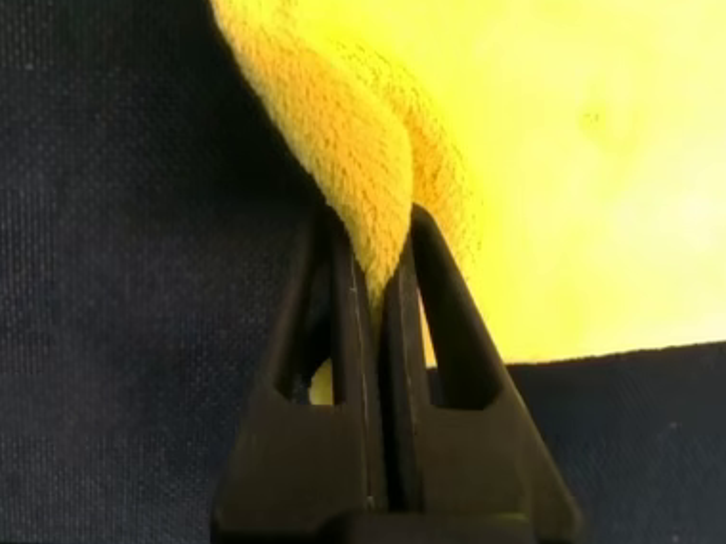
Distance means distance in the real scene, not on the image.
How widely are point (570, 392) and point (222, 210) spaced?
0.358 ft

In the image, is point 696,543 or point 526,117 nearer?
point 526,117

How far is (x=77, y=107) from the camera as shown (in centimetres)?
11.8

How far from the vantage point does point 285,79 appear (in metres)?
0.114

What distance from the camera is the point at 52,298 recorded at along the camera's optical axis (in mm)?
124

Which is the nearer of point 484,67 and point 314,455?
point 314,455

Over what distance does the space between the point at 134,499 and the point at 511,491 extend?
0.327ft

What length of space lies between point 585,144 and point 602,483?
102 millimetres

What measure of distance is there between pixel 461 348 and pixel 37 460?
99mm

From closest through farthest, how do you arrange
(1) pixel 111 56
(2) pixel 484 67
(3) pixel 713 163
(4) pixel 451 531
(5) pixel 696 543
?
(4) pixel 451 531
(1) pixel 111 56
(2) pixel 484 67
(3) pixel 713 163
(5) pixel 696 543

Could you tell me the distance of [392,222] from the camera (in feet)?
0.360

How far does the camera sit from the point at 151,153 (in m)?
0.125

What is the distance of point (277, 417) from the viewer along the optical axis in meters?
0.082

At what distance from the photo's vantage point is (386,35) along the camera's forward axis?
5.11 inches

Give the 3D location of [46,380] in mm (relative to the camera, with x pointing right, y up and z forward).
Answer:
(-70, -24, 128)

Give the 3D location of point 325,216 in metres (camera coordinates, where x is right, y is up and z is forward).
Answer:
(-0.007, 0.010, 0.114)

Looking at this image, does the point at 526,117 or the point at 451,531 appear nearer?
the point at 451,531

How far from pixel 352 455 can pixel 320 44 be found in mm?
79

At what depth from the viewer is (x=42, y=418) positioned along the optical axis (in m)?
0.129

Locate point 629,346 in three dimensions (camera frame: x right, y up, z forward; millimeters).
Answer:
(73, -21, 180)

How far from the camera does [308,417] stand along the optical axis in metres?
0.082

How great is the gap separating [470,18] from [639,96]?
0.159ft

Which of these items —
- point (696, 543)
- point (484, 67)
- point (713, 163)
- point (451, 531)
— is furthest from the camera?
point (696, 543)
